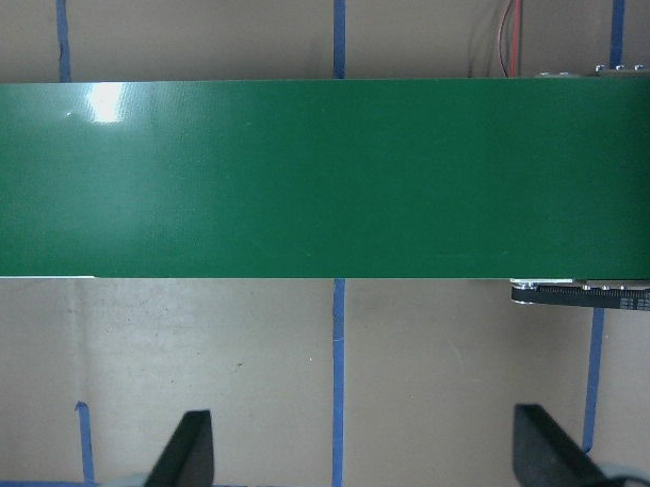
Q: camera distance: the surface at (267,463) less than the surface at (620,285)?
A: no
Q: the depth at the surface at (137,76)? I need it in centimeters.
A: 42.5cm
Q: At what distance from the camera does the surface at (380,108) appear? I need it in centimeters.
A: 35.4cm
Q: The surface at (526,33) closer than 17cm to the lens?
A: no
